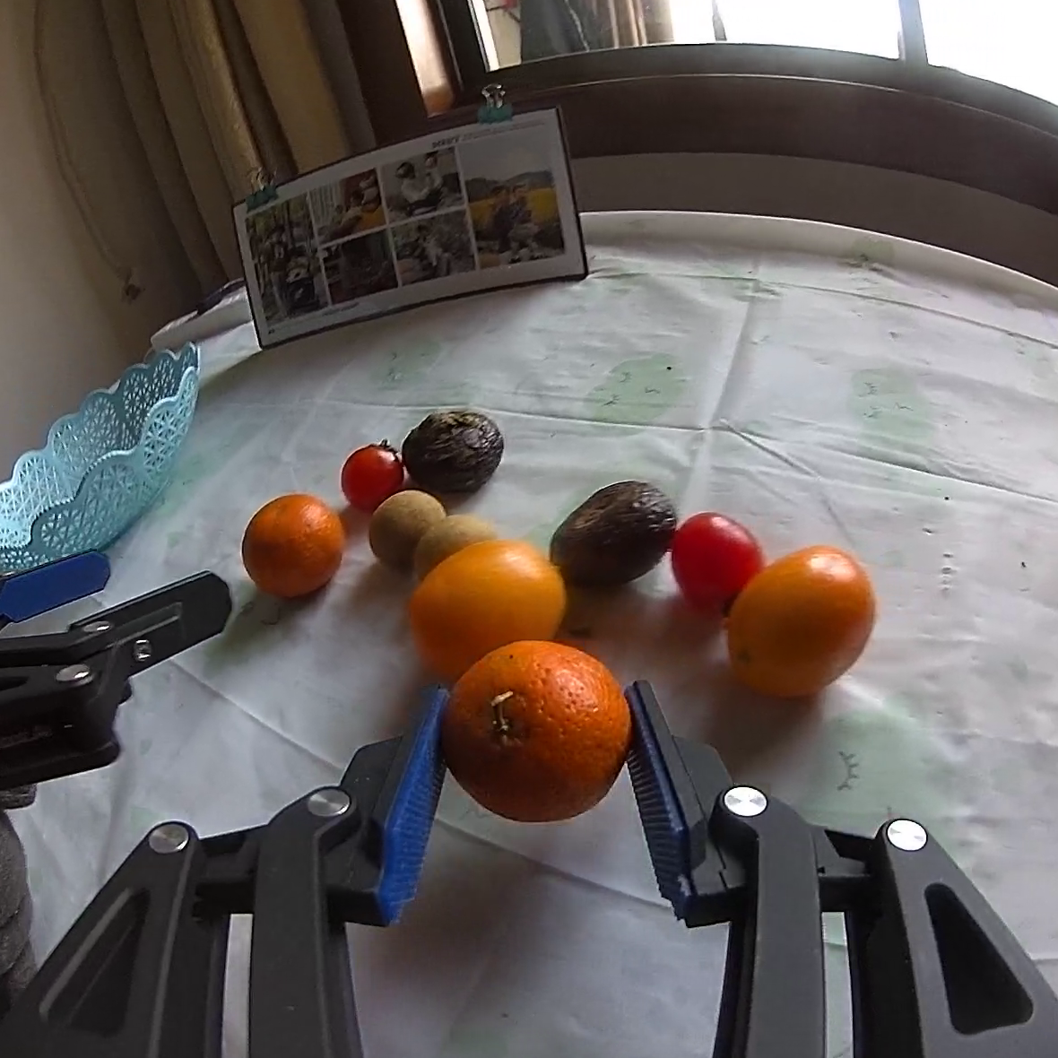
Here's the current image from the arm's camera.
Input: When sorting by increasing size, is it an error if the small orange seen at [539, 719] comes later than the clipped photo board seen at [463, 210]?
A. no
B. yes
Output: B
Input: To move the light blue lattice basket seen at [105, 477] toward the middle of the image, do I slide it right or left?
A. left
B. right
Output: B
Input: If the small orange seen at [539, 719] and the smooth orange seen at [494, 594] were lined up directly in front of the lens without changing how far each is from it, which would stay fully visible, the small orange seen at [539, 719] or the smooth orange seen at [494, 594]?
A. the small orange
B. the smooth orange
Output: A
